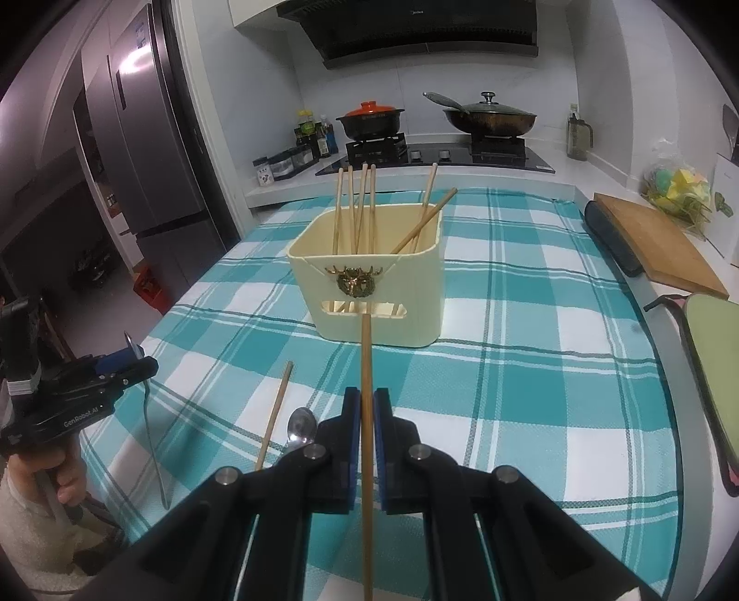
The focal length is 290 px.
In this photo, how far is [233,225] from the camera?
89.1cm

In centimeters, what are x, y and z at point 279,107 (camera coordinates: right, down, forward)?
(-35.9, -89.7, 91.2)

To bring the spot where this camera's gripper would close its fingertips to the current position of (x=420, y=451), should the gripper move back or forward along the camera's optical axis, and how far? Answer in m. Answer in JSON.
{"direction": "back", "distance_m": 0.055}

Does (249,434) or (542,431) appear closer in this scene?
(542,431)

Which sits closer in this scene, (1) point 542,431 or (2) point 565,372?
(1) point 542,431

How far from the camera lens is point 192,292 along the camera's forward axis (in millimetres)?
537

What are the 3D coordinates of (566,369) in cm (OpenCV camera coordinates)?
(22.3, 5.4, 25.3)

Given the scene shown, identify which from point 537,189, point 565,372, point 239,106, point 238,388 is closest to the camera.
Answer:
point 565,372

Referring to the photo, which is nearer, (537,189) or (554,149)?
(537,189)

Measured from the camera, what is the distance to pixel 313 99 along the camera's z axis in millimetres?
1029

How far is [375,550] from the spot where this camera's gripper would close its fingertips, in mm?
155

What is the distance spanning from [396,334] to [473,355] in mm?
89

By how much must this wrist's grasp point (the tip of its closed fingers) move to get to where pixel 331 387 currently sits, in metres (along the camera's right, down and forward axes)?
(-0.037, 0.037, 0.176)

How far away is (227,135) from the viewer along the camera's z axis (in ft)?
2.368

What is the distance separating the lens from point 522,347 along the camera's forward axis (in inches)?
11.39

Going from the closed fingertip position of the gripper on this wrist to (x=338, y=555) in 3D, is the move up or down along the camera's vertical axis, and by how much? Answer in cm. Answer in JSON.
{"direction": "down", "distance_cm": 15.5}

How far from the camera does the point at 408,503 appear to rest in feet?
0.204

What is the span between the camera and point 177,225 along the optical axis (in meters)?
1.016

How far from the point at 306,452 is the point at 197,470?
0.889 ft

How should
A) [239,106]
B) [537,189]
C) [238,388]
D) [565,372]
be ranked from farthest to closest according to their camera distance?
[239,106], [537,189], [238,388], [565,372]

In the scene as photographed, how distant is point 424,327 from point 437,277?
5.9cm

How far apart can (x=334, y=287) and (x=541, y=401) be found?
244 mm

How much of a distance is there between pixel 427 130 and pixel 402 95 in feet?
0.631

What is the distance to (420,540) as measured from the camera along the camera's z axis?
0.173 metres

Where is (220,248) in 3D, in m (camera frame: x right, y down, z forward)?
(-0.578, -0.285, 1.011)

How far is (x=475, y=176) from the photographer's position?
610 millimetres

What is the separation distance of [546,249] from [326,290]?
389 mm
